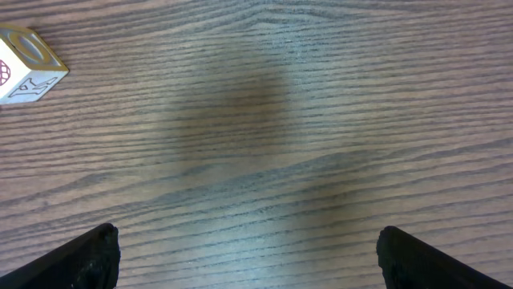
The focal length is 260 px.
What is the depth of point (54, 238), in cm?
18.3
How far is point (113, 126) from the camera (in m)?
0.16
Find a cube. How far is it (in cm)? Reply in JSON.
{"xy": [33, 68], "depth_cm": 13.1}
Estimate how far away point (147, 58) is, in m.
0.15
